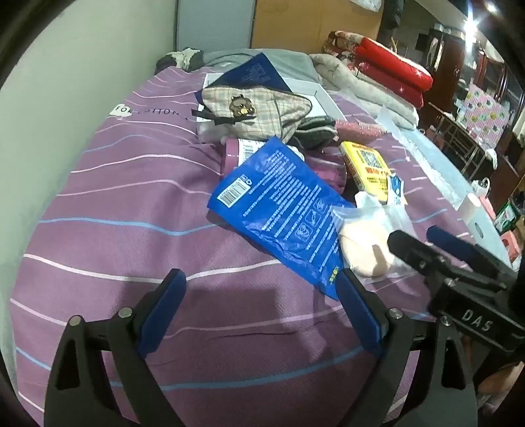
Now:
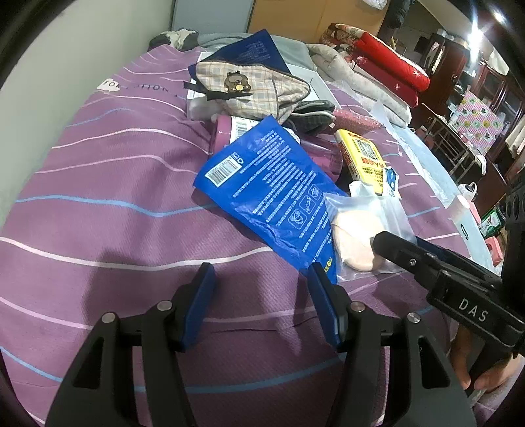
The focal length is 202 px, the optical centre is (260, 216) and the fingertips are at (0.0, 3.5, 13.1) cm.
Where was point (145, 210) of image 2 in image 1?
[164, 229]
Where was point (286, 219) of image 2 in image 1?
[293, 233]
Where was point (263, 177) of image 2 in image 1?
[271, 196]
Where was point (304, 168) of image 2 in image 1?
[310, 183]
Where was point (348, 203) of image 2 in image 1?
[353, 214]
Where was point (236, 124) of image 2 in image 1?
[243, 147]
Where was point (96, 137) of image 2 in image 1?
[114, 162]
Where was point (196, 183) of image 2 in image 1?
[209, 204]
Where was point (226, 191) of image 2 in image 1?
[237, 211]
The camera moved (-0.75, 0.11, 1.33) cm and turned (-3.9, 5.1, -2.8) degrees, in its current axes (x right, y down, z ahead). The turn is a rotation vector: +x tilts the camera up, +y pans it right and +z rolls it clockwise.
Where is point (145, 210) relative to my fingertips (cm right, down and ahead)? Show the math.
Match in image 1: (164, 229)
Lens distortion: too large to triangulate
Estimated depth: about 12.5 cm
Right of the camera: about -8.0 cm
Down from the camera: about -0.4 cm
From the fingertips = (right, down, depth) - fingertips = (-8.0, -0.4, 12.5) - (0.0, 3.5, 13.1) = (-8.0, -3.9, -0.6) cm
Between the fingers? no
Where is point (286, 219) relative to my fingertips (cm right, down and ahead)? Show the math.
Match in image 1: (293, 233)
Lens distortion: small
Without the rotation = (293, 233) rotated by (3.9, -5.1, 2.8) degrees = (274, 220)
Disparity in x = 274 - 286 = -12 px
Pixels from centre = 274 - 260 = 14 px
Depth = (focal length * move right - pixels from centre * move ahead) / disparity = (202 * (-0.75) - 14 * 1.33) / (-12) = (-151.5 - 18.62) / (-12) = -170.12 / (-12) = 14.2 cm
Right of the camera = (x - centre x) * depth / focal length = (286 - 260) * 14.2 / 202 = 1.8 cm
Down from the camera = (y - centre y) * depth / focal length = (219 - 216) * 14.2 / 202 = 0.2 cm
From the fingertips = (right, down, depth) - fingertips = (1.8, 0.2, 14.2) - (0.0, 3.5, 13.1) = (1.8, -3.3, 1.1) cm
Between the fingers? no
